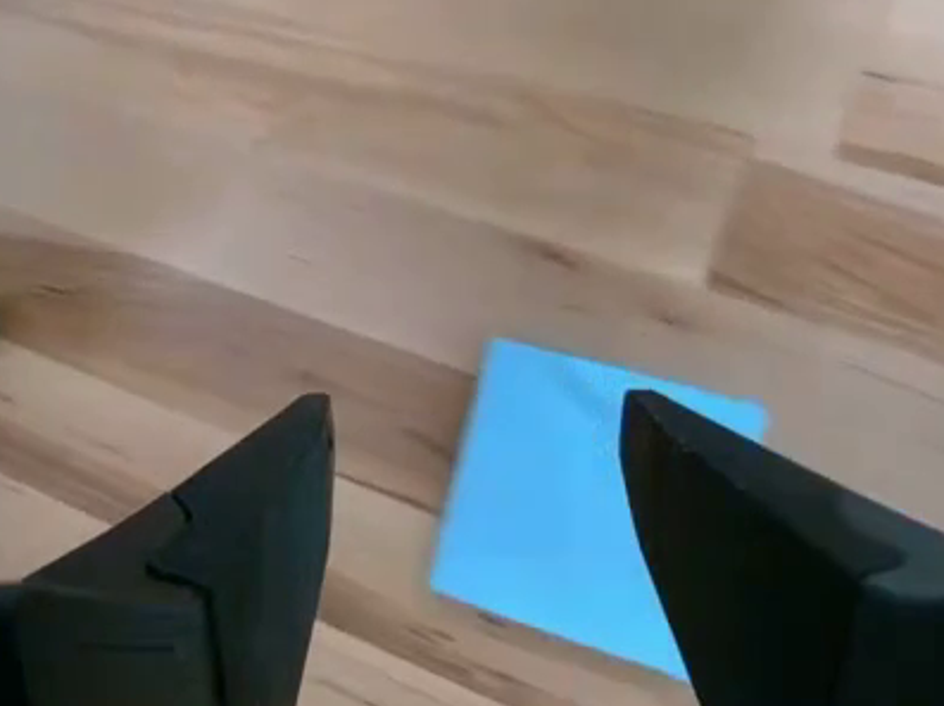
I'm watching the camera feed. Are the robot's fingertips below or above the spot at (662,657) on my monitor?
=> Above
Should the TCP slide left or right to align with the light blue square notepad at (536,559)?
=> Right
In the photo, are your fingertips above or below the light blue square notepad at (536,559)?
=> Above
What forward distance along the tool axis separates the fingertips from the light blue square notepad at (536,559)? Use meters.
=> 0.079 m
